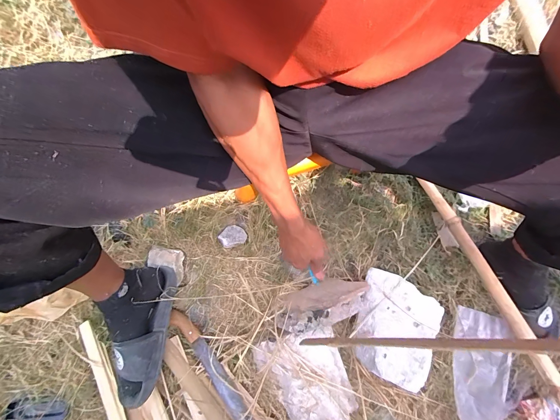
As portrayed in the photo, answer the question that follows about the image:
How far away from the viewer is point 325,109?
0.35 metres

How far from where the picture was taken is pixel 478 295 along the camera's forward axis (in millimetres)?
632

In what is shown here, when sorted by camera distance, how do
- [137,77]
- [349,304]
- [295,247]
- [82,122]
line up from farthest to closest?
[349,304], [295,247], [137,77], [82,122]

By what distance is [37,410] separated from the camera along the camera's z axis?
0.56m

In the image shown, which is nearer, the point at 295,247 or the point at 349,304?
the point at 295,247

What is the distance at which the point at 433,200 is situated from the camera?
0.65m

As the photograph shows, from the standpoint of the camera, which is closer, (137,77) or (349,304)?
(137,77)

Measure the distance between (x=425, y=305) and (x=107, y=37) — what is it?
2.052ft

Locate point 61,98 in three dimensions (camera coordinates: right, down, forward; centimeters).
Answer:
(-18.4, -9.4, 24.0)

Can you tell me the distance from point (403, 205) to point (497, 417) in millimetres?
439

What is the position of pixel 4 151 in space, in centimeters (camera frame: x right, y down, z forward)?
(-20.3, -4.3, 20.9)

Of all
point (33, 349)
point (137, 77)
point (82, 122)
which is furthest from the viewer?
point (33, 349)

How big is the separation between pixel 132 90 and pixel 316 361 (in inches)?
20.62

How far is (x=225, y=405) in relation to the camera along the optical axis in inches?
22.17

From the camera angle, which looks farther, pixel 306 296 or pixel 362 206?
pixel 362 206

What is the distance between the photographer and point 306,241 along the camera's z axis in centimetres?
43.4

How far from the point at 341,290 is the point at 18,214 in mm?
498

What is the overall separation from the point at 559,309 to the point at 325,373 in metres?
0.55

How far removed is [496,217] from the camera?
0.66 metres

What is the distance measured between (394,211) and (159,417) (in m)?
0.66

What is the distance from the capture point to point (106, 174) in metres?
0.27

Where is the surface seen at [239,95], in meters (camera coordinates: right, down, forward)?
(-0.042, -0.121, 0.300)

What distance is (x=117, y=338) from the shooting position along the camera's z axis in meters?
0.52
